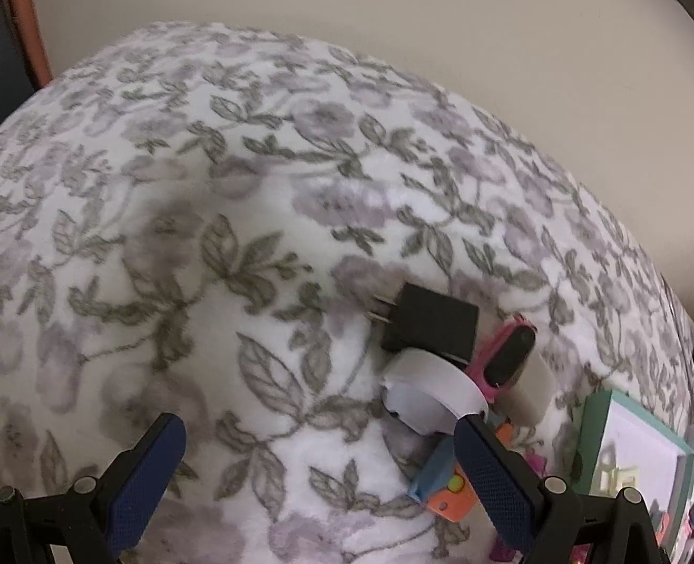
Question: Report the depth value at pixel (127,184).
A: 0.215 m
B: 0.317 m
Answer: A

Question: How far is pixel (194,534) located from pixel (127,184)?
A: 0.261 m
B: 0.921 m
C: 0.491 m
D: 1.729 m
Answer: A

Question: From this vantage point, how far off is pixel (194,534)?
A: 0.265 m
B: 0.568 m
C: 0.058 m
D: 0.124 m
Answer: D

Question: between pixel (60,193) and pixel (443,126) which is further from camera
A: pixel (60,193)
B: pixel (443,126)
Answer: B

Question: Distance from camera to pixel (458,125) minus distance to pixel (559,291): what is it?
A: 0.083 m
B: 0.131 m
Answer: A

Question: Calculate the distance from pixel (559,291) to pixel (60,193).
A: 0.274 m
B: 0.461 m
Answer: B

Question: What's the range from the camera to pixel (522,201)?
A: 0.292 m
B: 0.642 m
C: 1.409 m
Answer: A

